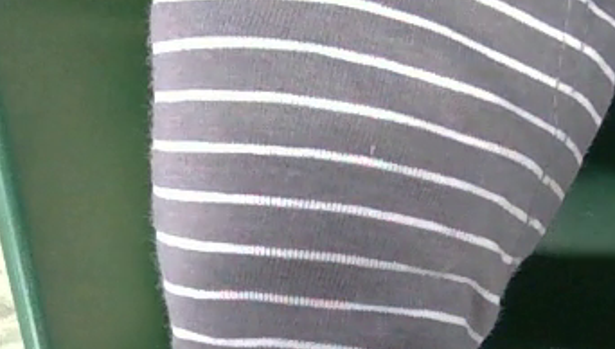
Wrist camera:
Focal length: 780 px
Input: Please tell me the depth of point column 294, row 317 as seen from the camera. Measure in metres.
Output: Approximately 0.095m.
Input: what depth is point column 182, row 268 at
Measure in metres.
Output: Maybe 0.097m.
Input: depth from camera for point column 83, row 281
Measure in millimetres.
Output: It's 173mm away.
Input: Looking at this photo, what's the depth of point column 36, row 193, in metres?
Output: 0.161m from the camera.
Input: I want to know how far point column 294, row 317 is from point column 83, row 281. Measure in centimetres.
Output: The distance is about 9.2cm.
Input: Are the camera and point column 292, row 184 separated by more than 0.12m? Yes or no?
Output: no
